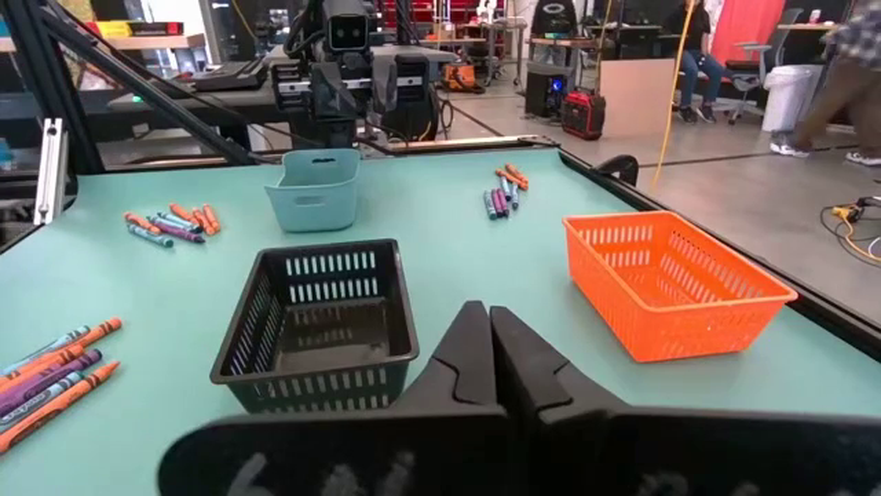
Query: The orange bin at (650, 287) — how far ahead of the fingertips along the approach axis?
Options: 13 cm | 28 cm | 62 cm | 6 cm
Result: 28 cm
Query: left or right to line up w/ the black bin at (320, 349)?
Options: right | left
Result: left
Query: How much more must the gripper move forward for its fingers to be level with the orange crayon at (35, 420)?
Options: 6 cm | 12 cm
Result: 12 cm
Query: In the wrist camera, up or down from the end effector centerline, how far is the orange crayon at (35, 420)?
Options: up by 13 cm | down by 13 cm
Result: down by 13 cm
Query: how much sideways and how much vertical for the gripper to target the purple crayon at (14, 397)
Options: right by 28 cm; down by 13 cm | right by 28 cm; up by 13 cm | left by 28 cm; down by 13 cm | left by 28 cm; up by 13 cm
Result: left by 28 cm; down by 13 cm
